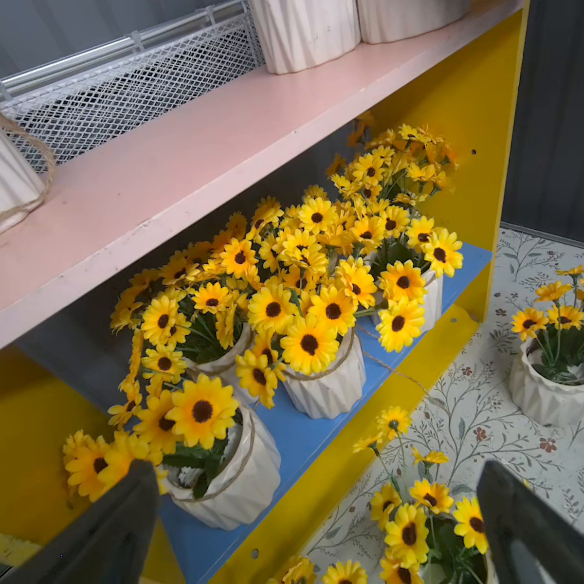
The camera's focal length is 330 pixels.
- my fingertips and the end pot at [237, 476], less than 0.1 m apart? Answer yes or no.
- No
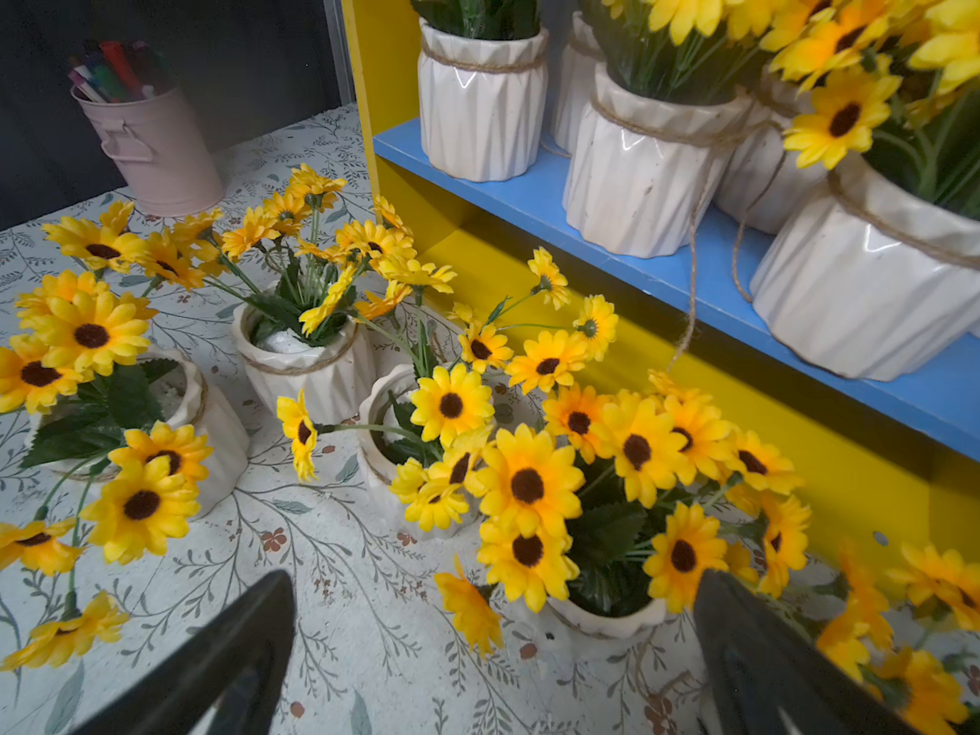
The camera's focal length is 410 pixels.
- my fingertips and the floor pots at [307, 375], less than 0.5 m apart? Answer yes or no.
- Yes
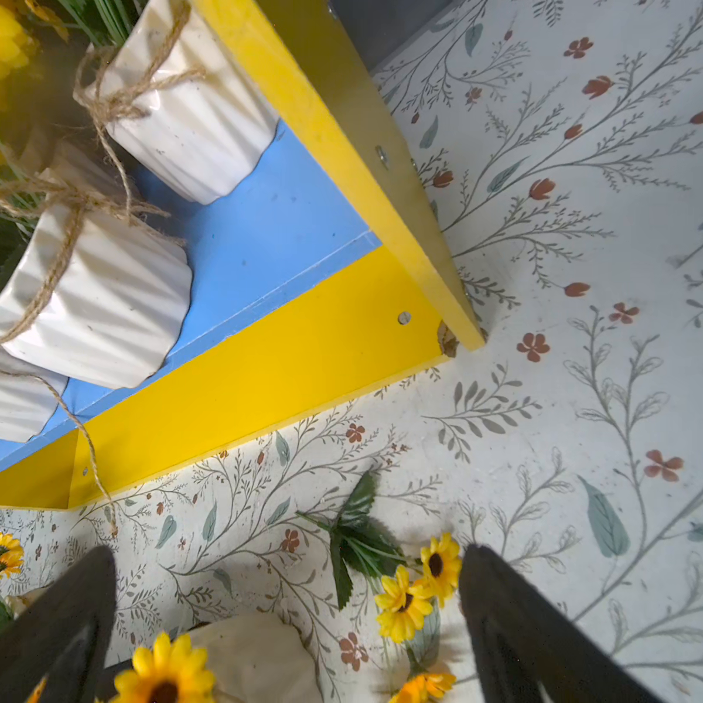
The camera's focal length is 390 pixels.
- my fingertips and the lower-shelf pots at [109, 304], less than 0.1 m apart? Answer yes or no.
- No
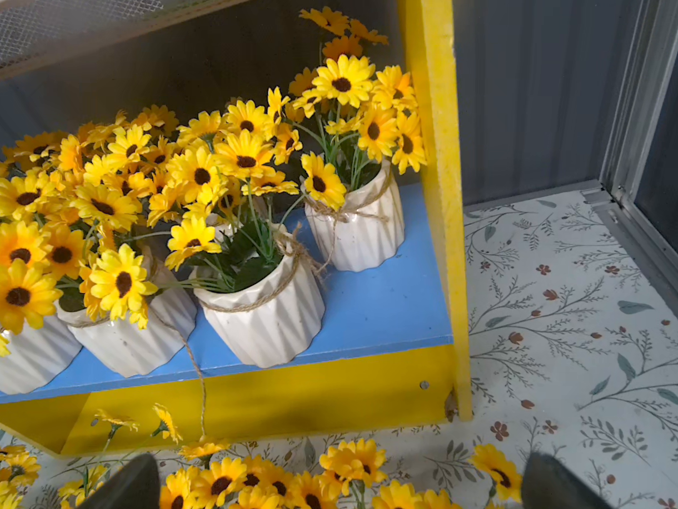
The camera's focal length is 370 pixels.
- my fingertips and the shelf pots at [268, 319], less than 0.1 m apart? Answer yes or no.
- No
